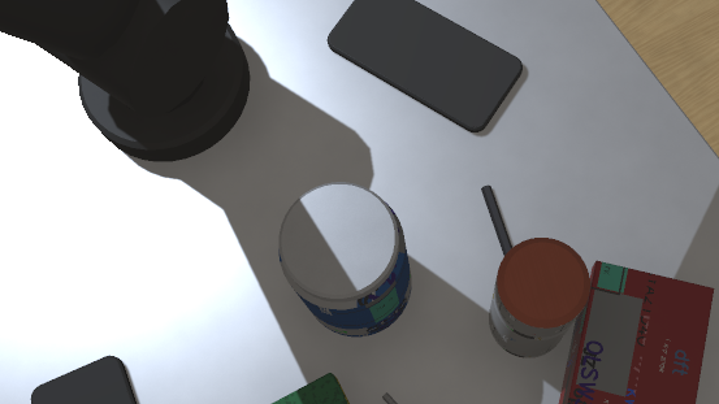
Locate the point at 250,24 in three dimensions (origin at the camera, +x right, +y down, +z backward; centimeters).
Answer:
(-8.7, -14.3, -75.9)

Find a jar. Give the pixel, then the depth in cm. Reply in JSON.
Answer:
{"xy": [346, 259], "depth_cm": 56.1}

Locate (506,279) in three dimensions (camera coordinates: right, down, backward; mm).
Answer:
(84, 45, -545)

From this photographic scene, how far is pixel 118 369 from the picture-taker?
67.9 cm

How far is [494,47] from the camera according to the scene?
0.725m

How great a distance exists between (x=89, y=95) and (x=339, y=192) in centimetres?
24.9

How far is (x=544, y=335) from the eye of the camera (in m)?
0.565

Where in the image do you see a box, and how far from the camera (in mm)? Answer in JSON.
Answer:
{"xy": [632, 379], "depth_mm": 591}

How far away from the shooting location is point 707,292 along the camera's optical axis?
1.975ft

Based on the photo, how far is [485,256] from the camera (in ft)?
2.254

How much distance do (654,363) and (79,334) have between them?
40.0 cm

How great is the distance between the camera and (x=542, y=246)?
0.549 m

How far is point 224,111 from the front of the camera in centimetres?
70.4

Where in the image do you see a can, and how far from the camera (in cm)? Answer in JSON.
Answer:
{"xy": [537, 296], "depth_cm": 54.1}

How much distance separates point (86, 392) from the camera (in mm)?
677

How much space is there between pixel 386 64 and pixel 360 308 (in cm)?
22.9
